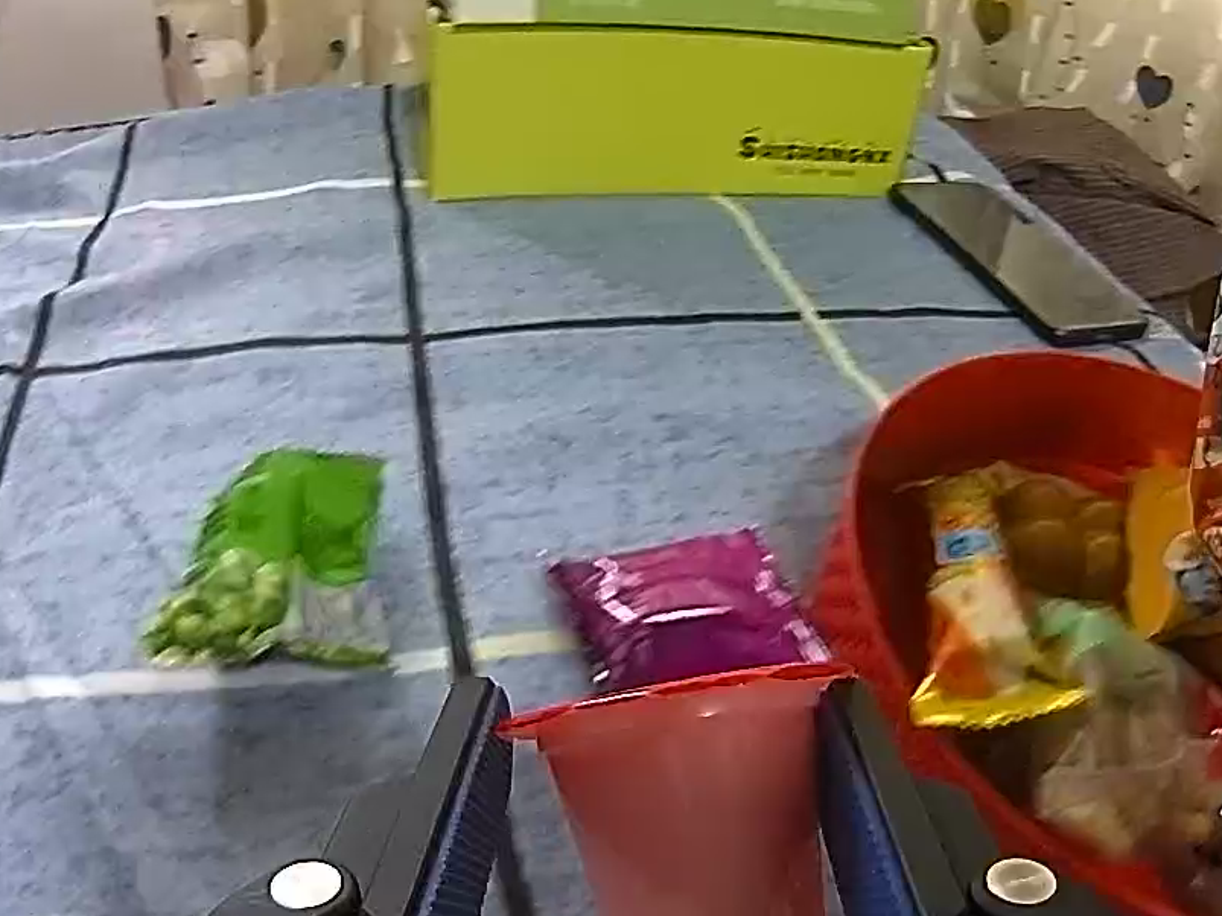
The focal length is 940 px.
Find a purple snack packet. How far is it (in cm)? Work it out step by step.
Position in the image: (677, 610)
Endpoints: (577, 626), (790, 593)
Size in pixels = sqrt((790 - 577)^2 + (626 - 593)^2) = 216 px
True size ≈ 5.6 cm
Depth = focal length * true size / size in pixels = 940 * 5.6 / 216 = 24.4 cm
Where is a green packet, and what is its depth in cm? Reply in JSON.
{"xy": [280, 554], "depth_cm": 22.9}
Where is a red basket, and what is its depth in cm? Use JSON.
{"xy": [1084, 417], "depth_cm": 31.6}
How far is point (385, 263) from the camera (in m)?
0.40
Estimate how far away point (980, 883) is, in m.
0.07
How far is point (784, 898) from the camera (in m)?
0.10
